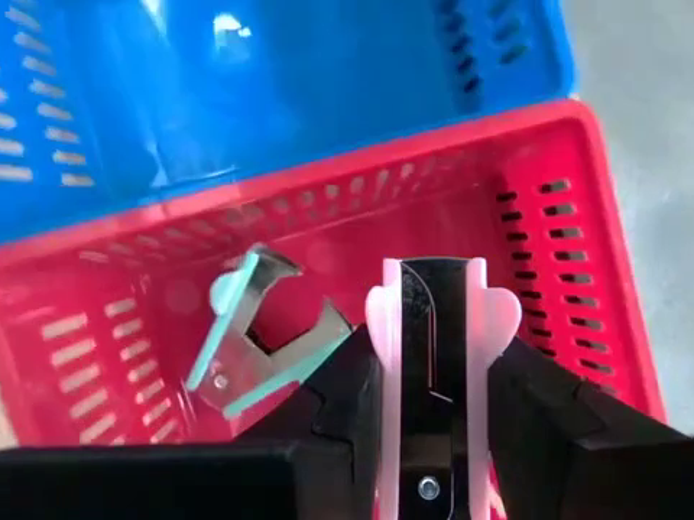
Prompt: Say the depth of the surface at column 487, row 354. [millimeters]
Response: 86 millimeters

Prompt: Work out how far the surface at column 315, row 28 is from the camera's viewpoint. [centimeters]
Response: 16.1 centimeters

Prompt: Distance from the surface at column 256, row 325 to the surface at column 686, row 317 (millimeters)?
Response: 1161 millimeters

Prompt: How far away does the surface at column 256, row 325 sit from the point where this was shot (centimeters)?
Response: 16.4 centimeters

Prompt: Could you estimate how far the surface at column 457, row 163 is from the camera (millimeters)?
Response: 127 millimeters

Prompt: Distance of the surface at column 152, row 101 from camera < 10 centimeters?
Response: no

